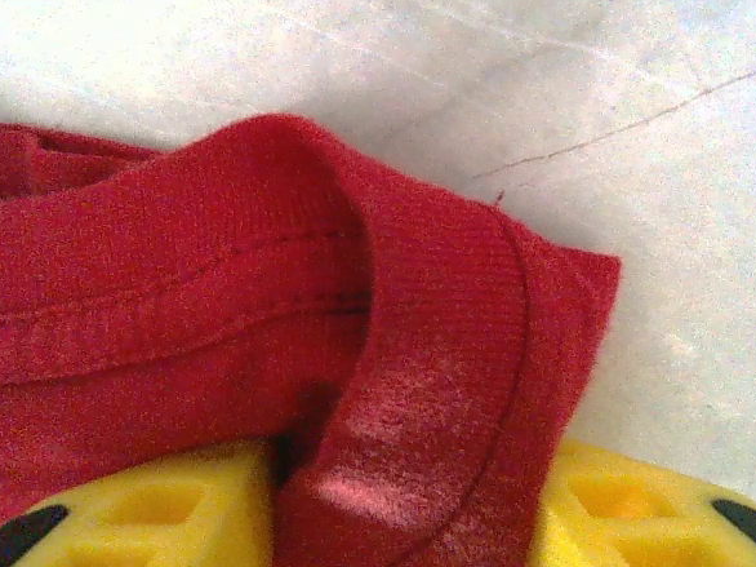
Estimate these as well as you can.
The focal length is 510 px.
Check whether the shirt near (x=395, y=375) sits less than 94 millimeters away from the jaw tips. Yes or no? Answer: Yes
